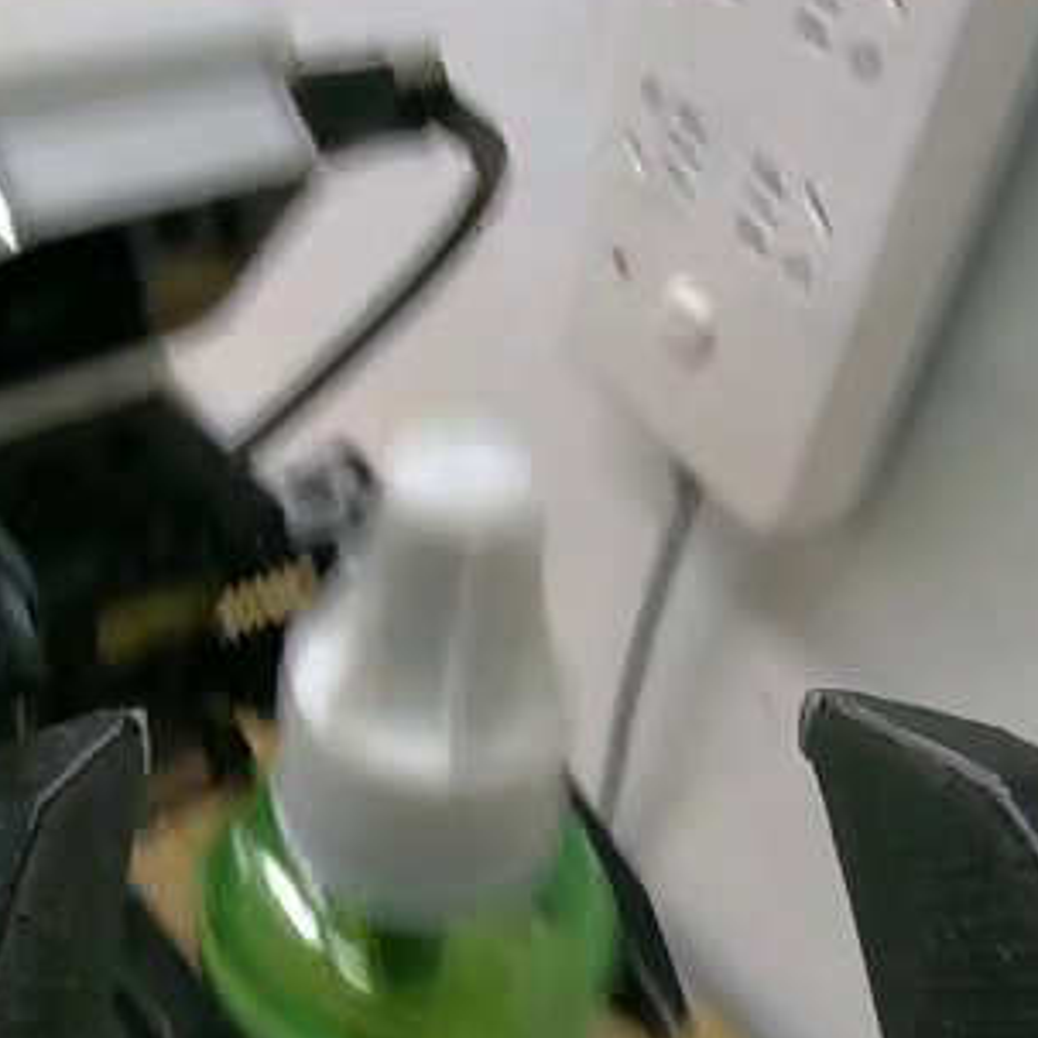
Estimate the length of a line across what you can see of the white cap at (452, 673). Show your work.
Actual span ≈ 2.8 cm
Edges: (283, 682), (554, 669)
Span in the image = √((554 - 283)² + (682 - 669)²) = 271 px
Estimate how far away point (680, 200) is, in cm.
28.1
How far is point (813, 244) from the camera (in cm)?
25.3
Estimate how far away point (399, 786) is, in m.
0.124
